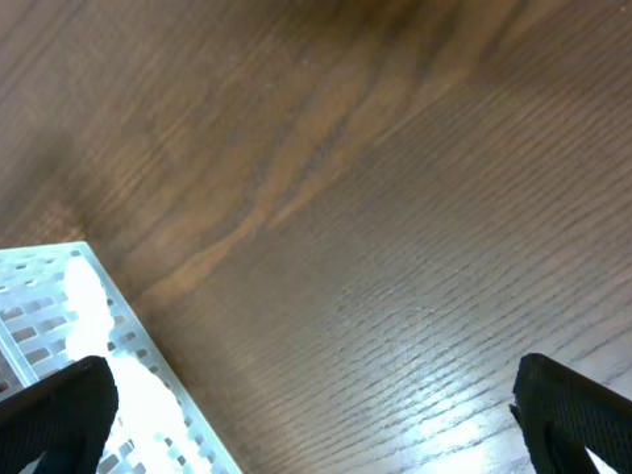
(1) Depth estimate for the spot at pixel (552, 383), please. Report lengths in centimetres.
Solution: 8.2 cm
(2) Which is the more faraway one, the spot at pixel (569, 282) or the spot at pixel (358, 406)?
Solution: the spot at pixel (358, 406)
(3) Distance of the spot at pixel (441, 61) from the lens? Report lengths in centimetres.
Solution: 21.0 cm
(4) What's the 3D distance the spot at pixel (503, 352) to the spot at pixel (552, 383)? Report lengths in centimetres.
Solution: 15.3 cm
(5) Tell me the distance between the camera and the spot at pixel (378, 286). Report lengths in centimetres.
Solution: 23.7 cm
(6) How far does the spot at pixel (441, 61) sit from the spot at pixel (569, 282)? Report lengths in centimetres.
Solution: 12.4 cm
